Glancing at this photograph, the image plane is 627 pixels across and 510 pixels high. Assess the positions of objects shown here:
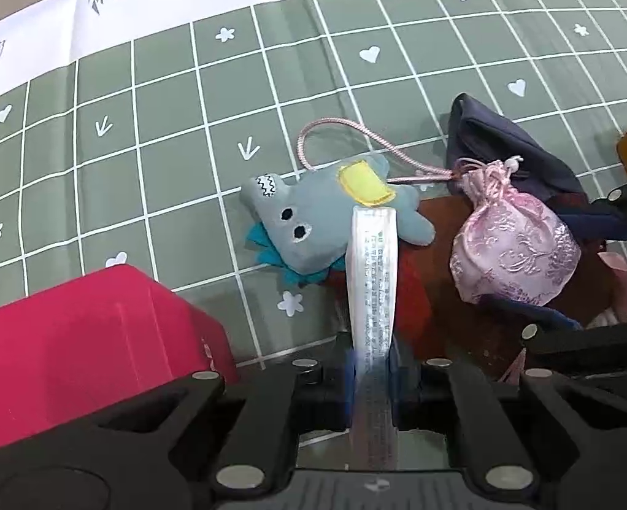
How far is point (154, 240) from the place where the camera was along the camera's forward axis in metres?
0.26

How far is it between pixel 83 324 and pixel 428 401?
4.02 inches

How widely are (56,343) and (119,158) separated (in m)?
0.18

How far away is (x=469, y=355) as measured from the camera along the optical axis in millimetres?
225

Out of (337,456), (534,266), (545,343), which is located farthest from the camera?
(337,456)

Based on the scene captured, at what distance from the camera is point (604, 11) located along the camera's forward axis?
304mm

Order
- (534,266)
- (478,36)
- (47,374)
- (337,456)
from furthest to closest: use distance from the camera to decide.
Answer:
(478,36)
(337,456)
(534,266)
(47,374)

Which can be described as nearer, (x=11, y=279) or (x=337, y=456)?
(x=337, y=456)

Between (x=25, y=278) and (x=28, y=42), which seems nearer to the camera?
(x=25, y=278)

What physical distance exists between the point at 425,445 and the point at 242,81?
0.25m

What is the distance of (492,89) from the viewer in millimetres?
280

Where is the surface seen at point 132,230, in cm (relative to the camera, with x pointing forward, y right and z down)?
(26.2, -11.1, -1.4)

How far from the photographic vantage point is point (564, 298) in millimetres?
202

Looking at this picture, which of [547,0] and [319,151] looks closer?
[319,151]

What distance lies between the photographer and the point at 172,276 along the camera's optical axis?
0.25 m

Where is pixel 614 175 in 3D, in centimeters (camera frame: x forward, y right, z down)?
(26.1, 20.5, -5.3)

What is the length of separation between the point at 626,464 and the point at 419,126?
0.25 meters

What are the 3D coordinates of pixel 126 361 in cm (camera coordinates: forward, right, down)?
(12.5, -5.6, 3.1)

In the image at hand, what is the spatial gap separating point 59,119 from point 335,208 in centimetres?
22.2

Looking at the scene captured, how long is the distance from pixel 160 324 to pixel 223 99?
195mm

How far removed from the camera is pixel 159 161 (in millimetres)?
274

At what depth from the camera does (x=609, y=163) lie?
0.26 m

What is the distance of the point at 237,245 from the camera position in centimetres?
25.8
